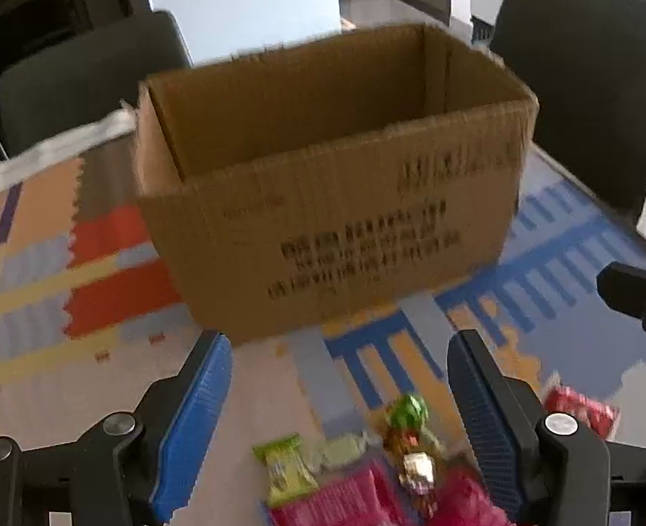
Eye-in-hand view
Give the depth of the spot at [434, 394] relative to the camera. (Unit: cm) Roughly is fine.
27 cm
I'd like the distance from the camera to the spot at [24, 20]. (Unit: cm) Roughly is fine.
226 cm
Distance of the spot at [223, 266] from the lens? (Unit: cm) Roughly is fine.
24 cm
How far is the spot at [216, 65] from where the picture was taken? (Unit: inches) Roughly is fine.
11 in
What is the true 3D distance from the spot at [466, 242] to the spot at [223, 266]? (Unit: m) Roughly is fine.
0.16 m
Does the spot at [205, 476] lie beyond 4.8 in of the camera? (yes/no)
yes
